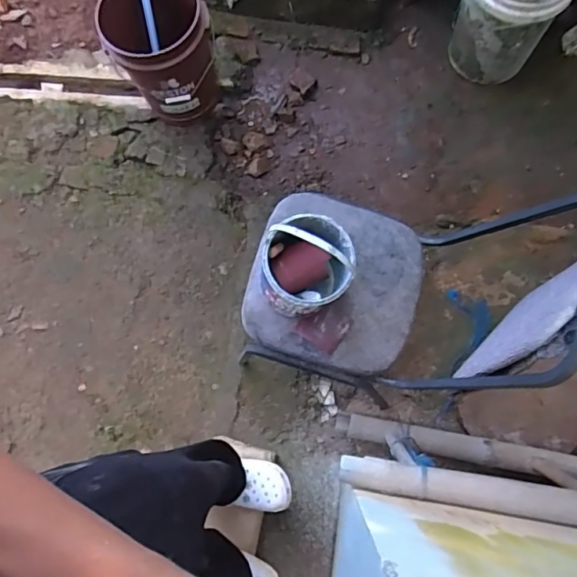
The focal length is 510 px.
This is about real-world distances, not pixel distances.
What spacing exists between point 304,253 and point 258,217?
2.153 ft

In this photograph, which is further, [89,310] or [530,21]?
[89,310]

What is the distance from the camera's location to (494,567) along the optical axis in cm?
61.8

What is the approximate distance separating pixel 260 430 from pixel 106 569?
1.25 metres

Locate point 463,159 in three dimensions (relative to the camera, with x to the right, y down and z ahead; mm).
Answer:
(584, -429, 1708)

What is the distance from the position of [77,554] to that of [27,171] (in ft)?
5.68

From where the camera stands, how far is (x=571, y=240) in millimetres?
1580

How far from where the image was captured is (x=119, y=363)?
1.60 m

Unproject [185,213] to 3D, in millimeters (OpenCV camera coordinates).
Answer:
(-342, -248, 1708)

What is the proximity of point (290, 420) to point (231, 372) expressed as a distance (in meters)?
0.23

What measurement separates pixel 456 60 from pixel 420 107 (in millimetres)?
187

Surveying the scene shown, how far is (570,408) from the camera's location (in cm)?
140.9

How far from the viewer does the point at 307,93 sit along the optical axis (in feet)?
5.86

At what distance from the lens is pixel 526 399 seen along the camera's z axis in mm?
1470

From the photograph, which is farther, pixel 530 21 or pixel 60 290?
pixel 60 290

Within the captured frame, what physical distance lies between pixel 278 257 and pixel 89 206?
96.0 cm

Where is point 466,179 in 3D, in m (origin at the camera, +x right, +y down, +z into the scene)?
(0.587, -0.359, 1.685)

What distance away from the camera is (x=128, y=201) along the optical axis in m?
1.73

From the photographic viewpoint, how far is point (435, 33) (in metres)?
1.80

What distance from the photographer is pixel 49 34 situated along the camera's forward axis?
6.370 feet

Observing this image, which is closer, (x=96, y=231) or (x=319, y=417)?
(x=319, y=417)
